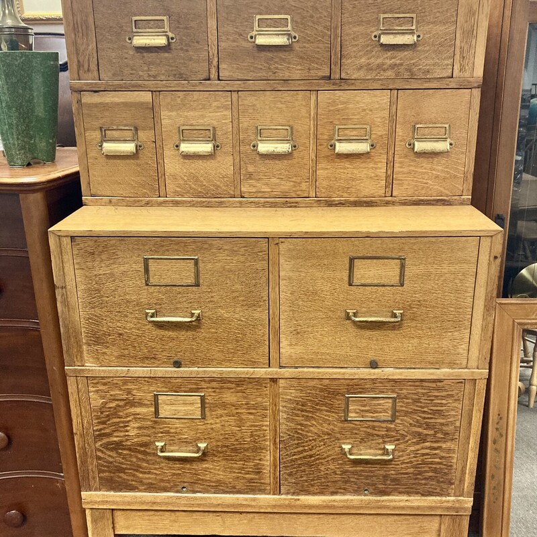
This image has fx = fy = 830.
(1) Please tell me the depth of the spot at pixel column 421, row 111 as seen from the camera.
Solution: It's roughly 62.9 in from the lens.
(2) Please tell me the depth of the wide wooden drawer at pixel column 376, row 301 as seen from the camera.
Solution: It's roughly 60.2 in from the lens.
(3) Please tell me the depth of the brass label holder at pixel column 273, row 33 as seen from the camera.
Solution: It's roughly 61.2 in from the lens.
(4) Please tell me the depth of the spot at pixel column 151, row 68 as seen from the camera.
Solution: It's roughly 62.5 in from the lens.
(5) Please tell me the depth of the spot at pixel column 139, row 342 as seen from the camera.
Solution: It's roughly 61.7 in from the lens.
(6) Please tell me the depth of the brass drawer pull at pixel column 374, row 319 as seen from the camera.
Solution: It's roughly 60.0 in from the lens.
